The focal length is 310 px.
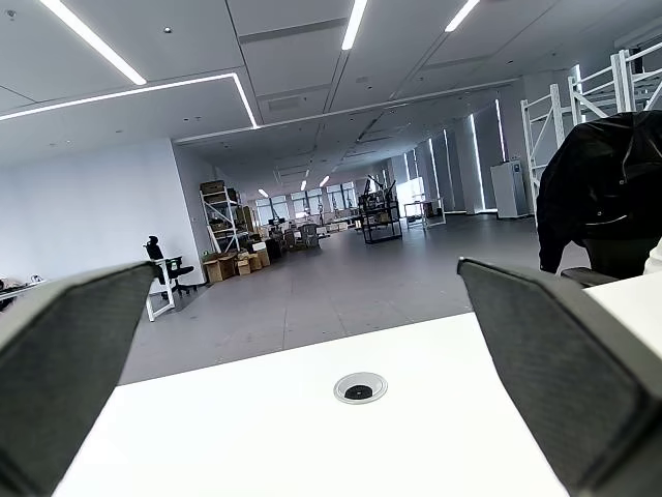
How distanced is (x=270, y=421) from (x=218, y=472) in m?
0.078

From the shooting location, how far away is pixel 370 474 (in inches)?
10.11

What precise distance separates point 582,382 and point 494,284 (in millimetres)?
28

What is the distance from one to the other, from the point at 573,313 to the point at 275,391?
0.424 metres

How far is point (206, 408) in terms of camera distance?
0.419 m

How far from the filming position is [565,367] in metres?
0.058

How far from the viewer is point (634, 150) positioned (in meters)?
1.076

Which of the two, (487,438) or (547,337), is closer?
(547,337)

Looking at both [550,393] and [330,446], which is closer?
[550,393]

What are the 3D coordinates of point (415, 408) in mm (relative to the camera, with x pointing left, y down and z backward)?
(-92, 155, -336)

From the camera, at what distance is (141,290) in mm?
84

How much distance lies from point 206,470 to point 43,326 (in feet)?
1.030

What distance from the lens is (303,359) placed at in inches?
20.46

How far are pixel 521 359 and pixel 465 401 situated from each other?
309mm

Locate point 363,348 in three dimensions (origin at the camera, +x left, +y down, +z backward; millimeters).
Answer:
(-57, 142, -523)

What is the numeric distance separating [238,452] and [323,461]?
0.093 metres

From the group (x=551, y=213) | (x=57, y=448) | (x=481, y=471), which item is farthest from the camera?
(x=551, y=213)

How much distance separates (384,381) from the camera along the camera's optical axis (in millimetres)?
404

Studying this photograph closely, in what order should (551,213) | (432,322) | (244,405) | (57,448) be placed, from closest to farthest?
(57,448), (244,405), (432,322), (551,213)

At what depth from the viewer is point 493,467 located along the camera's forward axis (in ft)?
0.794

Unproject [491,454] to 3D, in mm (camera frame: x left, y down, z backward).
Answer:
(-132, 155, -255)

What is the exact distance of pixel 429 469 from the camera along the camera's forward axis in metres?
0.252

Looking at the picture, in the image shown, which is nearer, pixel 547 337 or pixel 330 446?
pixel 547 337
